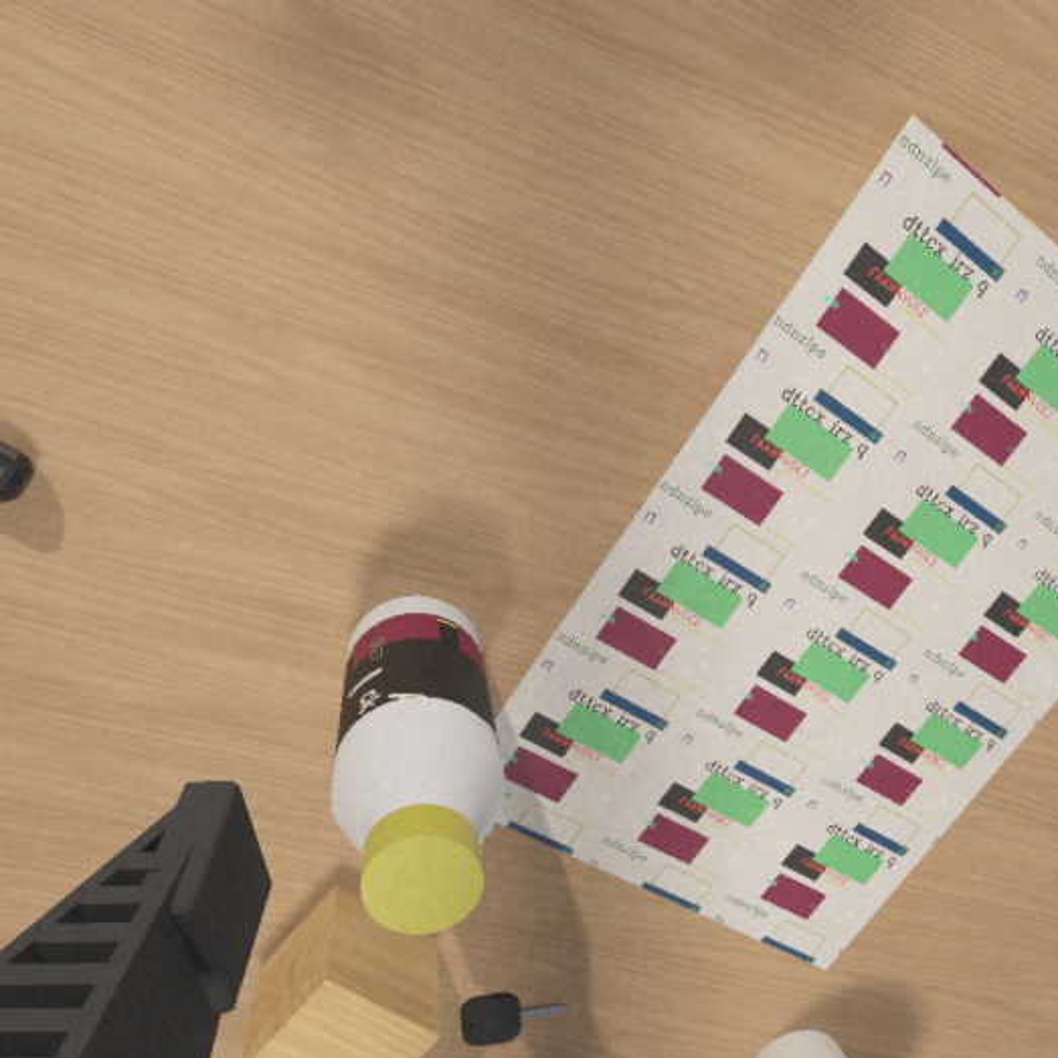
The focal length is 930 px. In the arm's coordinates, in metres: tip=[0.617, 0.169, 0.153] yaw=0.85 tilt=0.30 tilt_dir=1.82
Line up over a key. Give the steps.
Key: at (498, 1018)
Where the gripper would land: (492, 418)
Error right in the image ≈ -0.010 m
Error up in the image ≈ -0.268 m
Image right, in the arm's axes = (cos(yaw), sin(yaw)) = (cos(0.85), sin(0.85)) = (0.660, 0.751)
Image up, in the arm's axes = (-sin(yaw), cos(yaw)) = (-0.751, 0.660)
Move = error right × image right + error up × image up = -0.010 × (0.660, 0.751) + (-0.268) × (-0.751, 0.660) = (0.195, -0.184) m
Target = tip + move = (0.617, 0.169) + (0.195, -0.184) = (0.812, -0.015) m
Distance to move = √(0.195² + (-0.184)²) = 0.268 m
Lined up already (within 0.02 m)? 0.268 ≥ 0.02, so no
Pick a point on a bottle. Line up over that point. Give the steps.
Bottle: at (417, 763)
Where the gripper would land: (492, 418)
Error right in the image ≈ -0.032 m
Error up in the image ≈ -0.069 m
Image right, in the arm's axes = (cos(yaw), sin(yaw)) = (cos(0.85), sin(0.85)) = (0.660, 0.751)
Image up, in the arm's axes = (-sin(yaw), cos(yaw)) = (-0.751, 0.660)
Move = error right × image right + error up × image up = -0.032 × (0.660, 0.751) + (-0.069) × (-0.751, 0.660) = (0.031, -0.070) m
Target = tip + move = (0.617, 0.169) + (0.031, -0.070) = (0.648, 0.099) m
Distance to move = √(0.031² + (-0.070)²) = 0.077 m
Lined up already (within 0.02 m)? 0.077 ≥ 0.02, so no
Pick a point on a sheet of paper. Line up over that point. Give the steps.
Sheet of paper: at (848, 573)
Where the gripper would land: (492, 418)
Error right in the image ≈ 0.136 m
Error up in the image ≈ -0.068 m
Image right, in the arm's axes = (cos(yaw), sin(yaw)) = (cos(0.85), sin(0.85)) = (0.660, 0.751)
Image up, in the arm's axes = (-sin(yaw), cos(yaw)) = (-0.751, 0.660)
Move = error right × image right + error up × image up = 0.136 × (0.660, 0.751) + (-0.068) × (-0.751, 0.660) = (0.141, 0.057) m
Target = tip + move = (0.617, 0.169) + (0.141, 0.057) = (0.758, 0.226) m
Distance to move = √(0.141² + 0.057²) = 0.152 m
Lined up already (within 0.02 m)? 0.152 ≥ 0.02, so no
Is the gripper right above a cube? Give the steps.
Cube: at (342, 1008)
Where the gripper would land: (492, 418)
Error right in the image ≈ -0.067 m
Error up in the image ≈ -0.199 m
Image right, in the arm's axes = (cos(yaw), sin(yaw)) = (cos(0.85), sin(0.85)) = (0.660, 0.751)
Image up, in the arm's axes = (-sin(yaw), cos(yaw)) = (-0.751, 0.660)
Move = error right × image right + error up × image up = -0.067 × (0.660, 0.751) + (-0.199) × (-0.751, 0.660) = (0.105, -0.182) m
Target = tip + move = (0.617, 0.169) + (0.105, -0.182) = (0.722, -0.013) m
Distance to move = √(0.105² + (-0.182)²) = 0.210 m
Lined up (within 0.02 m)? 0.210 ≥ 0.02, so no
